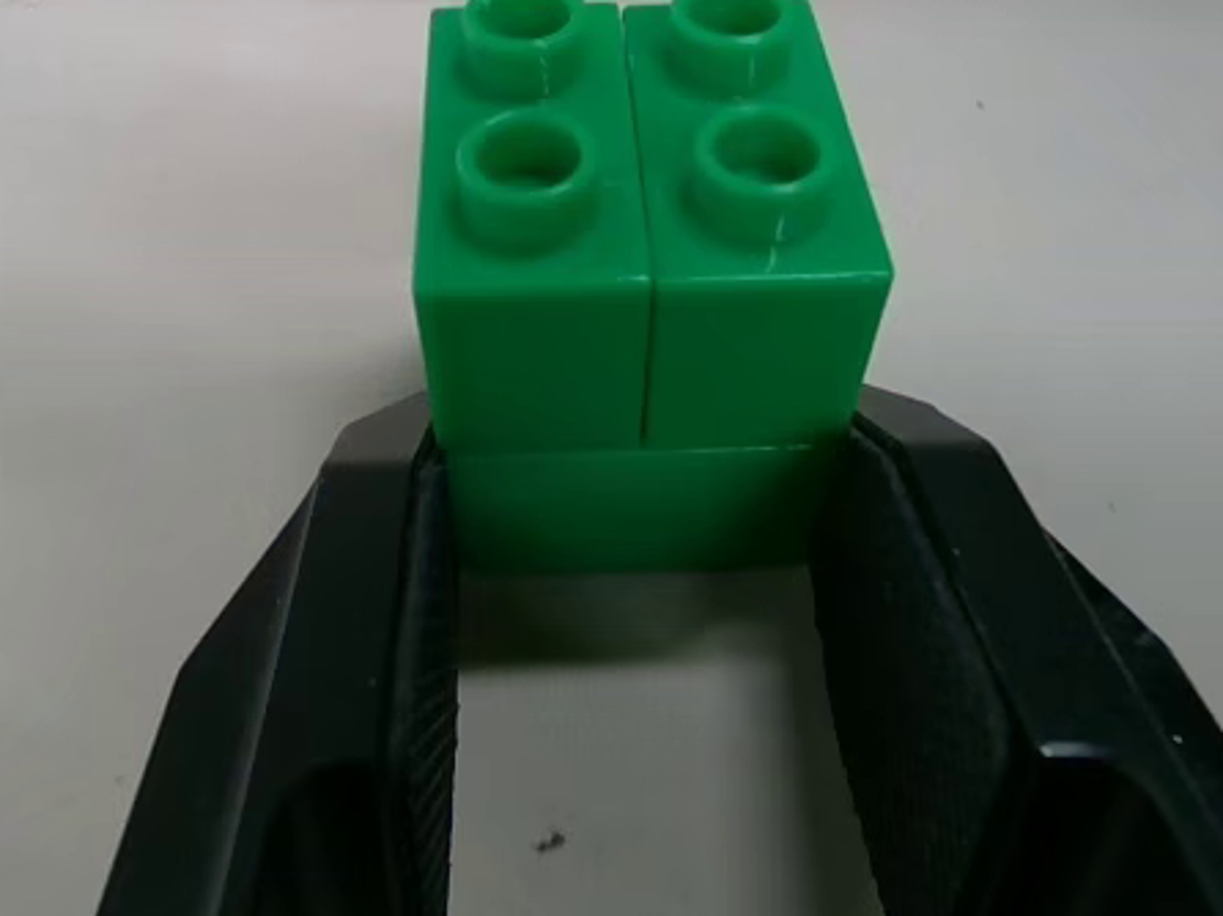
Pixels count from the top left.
Measured across, the green cube comes to 0.03 m.
Looking through the camera, the green cube is about 0.08 m away.
Measured along its longest side, the green cube is about 0.05 m.
